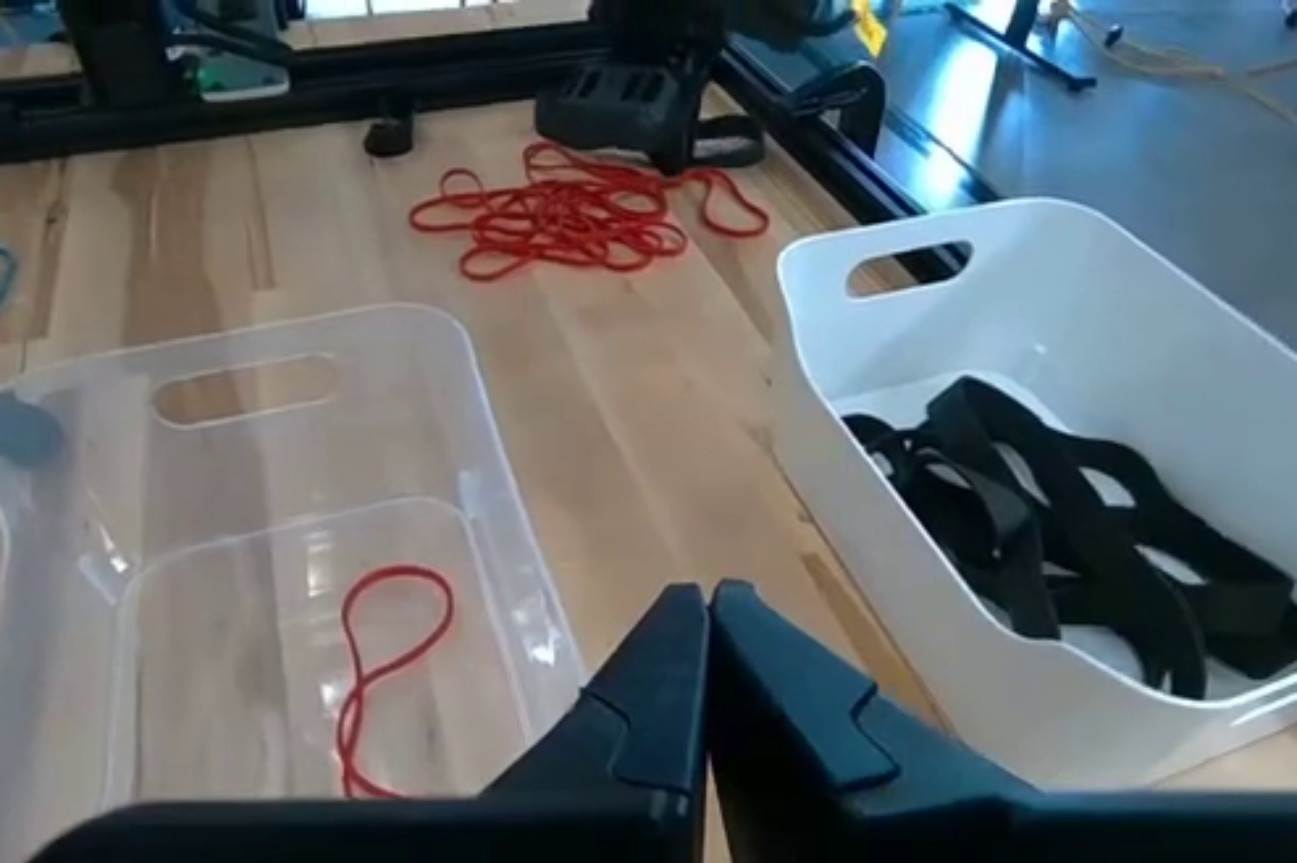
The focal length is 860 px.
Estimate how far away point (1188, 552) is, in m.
0.30
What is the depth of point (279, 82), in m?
0.53
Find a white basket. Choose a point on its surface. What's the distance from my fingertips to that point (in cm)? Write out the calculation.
Where the fingertips would meet: pixel (716, 624), depth ≈ 10.9 cm
White basket: pixel (1069, 316), depth ≈ 34.3 cm
Ahead = object depth - fingertip depth = 34.3 - 10.9 = 23.4 cm
Right of the fingertips ≈ 16.6 cm
Down from the fingertips ≈ -8.4 cm
Distance = √(ahead² + right² + down²) = √(23.4² + 16.6² + (-8.4)²) = 29.9 cm
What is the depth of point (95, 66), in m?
0.48
